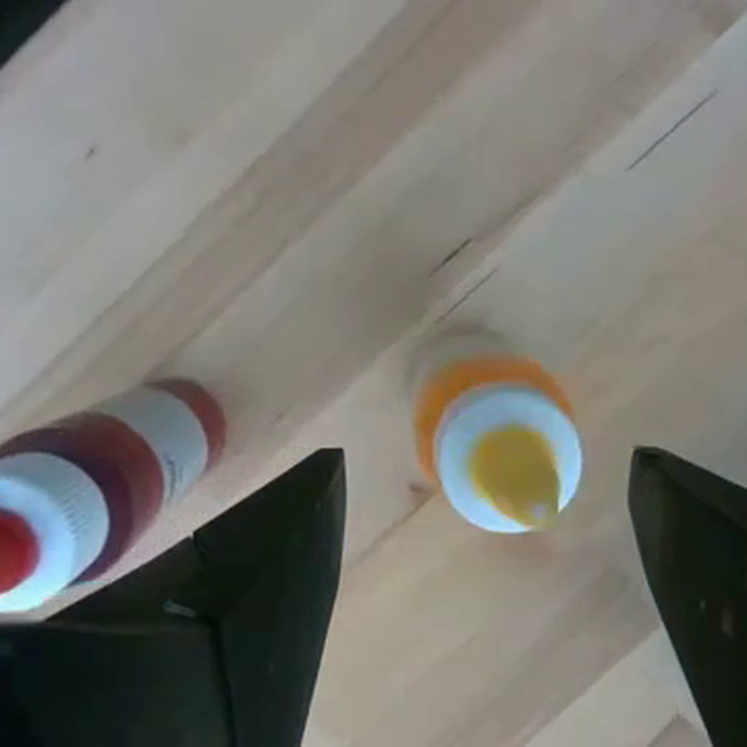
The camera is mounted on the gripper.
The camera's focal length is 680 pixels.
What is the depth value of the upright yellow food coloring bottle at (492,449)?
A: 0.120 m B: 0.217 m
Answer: A
